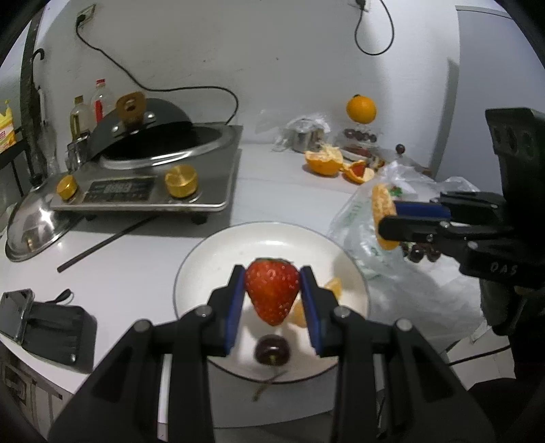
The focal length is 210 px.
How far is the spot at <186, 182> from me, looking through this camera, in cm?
approximately 21.7 cm

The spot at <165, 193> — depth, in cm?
approximately 23.5 cm

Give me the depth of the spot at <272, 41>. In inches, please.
approximately 18.5 in

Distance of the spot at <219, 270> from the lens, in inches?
approximately 8.7 in

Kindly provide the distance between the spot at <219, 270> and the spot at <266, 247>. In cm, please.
approximately 6.4 cm

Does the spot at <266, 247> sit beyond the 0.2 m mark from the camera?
yes

